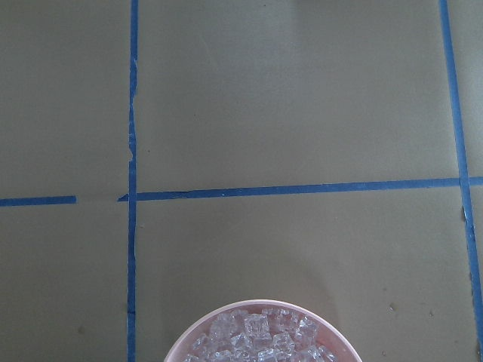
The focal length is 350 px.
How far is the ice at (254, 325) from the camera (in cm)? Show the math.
Physical size ≈ 2.3 cm
Endpoints: (245, 327), (267, 324)
Apparent size = √((267 - 245)² + (327 - 324)²) = 22 px
Distance = focal length · physical size / apparent size = 350 · 2.3 / 22 = 36.6 cm
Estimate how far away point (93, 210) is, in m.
0.438
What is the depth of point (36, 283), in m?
0.430
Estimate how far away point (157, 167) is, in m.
0.440
